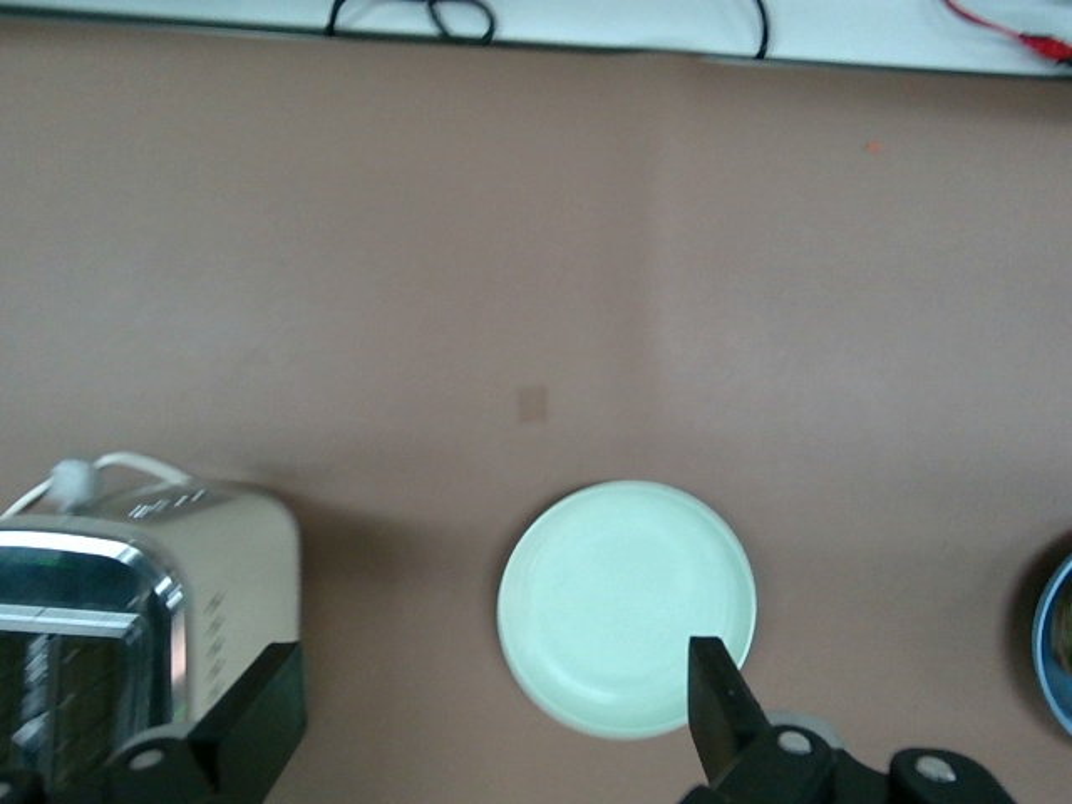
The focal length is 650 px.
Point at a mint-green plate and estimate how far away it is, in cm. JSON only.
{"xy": [627, 570], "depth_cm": 51.7}
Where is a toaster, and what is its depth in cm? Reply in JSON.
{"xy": [143, 593], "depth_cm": 34.1}
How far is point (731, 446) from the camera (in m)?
0.524
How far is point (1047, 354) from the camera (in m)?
0.524
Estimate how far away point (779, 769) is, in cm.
9.8
